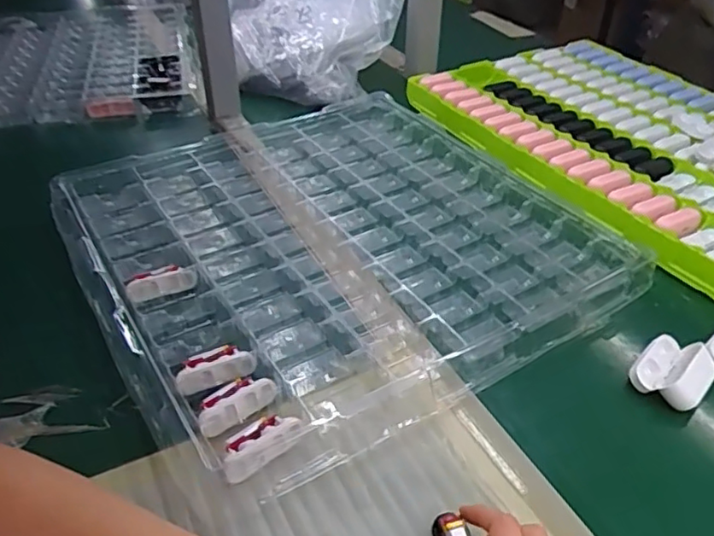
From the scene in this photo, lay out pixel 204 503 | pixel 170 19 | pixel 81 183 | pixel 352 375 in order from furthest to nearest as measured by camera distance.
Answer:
pixel 170 19 > pixel 81 183 > pixel 352 375 > pixel 204 503

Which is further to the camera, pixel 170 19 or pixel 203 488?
pixel 170 19

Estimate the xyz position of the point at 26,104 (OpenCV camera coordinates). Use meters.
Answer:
(-0.462, -0.229, 0.850)

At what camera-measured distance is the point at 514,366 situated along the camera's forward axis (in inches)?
19.67

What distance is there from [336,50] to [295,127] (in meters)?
0.201

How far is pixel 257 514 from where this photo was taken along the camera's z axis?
40.2cm

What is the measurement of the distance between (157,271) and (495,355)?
0.321 m

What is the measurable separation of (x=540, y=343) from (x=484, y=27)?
94.2 cm

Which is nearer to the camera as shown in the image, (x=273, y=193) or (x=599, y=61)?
(x=273, y=193)

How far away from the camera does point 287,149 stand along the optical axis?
2.573 feet

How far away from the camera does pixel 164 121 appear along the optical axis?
88.4cm

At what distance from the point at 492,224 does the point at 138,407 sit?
38.6cm

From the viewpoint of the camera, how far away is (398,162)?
0.754m

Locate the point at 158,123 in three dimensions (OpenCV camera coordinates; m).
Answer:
(-0.288, -0.210, 0.879)

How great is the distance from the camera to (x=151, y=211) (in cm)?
66.4

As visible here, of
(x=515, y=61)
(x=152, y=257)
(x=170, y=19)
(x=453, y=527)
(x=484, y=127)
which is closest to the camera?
(x=453, y=527)

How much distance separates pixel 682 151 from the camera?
761mm

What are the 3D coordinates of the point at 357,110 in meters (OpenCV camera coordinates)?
(0.001, -0.224, 0.863)

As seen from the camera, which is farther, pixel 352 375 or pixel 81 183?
pixel 81 183

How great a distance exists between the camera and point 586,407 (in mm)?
497

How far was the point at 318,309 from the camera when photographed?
1.818ft

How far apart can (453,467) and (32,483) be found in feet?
0.897

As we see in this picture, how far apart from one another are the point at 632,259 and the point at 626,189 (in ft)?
0.475
